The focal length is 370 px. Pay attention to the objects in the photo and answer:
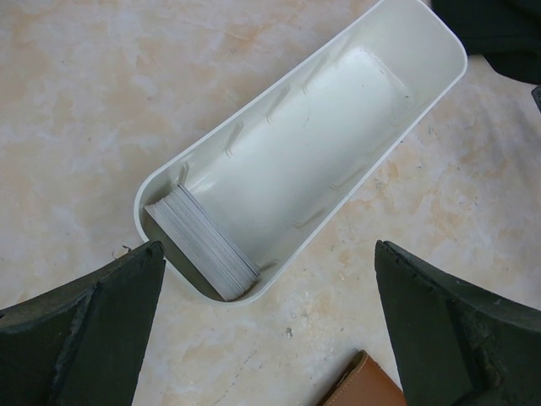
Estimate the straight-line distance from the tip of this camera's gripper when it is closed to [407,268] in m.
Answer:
0.06

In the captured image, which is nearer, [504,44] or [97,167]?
[97,167]

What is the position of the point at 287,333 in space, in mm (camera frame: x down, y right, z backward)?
(109, 14, -304)

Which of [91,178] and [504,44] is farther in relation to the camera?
[504,44]

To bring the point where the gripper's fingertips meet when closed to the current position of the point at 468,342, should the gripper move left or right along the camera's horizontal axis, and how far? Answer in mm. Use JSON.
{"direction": "right", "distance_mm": 44}

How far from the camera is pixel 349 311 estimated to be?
1.066 feet

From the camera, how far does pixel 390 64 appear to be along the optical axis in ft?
1.34

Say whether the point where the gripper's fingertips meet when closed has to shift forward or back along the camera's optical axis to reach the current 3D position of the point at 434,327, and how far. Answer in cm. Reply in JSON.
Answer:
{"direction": "back", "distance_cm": 5.3}

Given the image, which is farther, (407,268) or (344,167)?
(344,167)

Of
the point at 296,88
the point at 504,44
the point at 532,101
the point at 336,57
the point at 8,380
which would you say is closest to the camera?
the point at 8,380

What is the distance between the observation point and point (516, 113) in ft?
1.52

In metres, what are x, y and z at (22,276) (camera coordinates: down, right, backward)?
(0.053, -0.179, -0.259)

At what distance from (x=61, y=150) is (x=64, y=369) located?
0.852ft

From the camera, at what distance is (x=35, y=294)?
259 mm

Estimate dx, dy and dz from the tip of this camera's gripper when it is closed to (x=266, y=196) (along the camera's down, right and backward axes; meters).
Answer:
(-0.025, -0.003, -0.181)

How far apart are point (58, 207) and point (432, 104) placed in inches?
12.51

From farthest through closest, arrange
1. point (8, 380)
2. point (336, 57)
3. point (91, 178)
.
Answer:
point (336, 57) > point (91, 178) > point (8, 380)

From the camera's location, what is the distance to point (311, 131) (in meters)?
0.36

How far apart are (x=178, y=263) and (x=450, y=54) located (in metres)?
0.32

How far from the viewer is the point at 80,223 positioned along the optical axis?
28.1cm

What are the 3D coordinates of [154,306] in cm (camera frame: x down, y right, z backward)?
(4.0, -4.5, -13.9)

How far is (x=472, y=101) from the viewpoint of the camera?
44.6cm

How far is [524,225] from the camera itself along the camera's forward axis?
0.41 metres

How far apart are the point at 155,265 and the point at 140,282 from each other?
1.6 centimetres

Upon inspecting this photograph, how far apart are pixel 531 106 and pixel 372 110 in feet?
0.81

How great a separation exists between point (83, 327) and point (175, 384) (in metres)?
0.21

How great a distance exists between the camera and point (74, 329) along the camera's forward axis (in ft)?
0.27
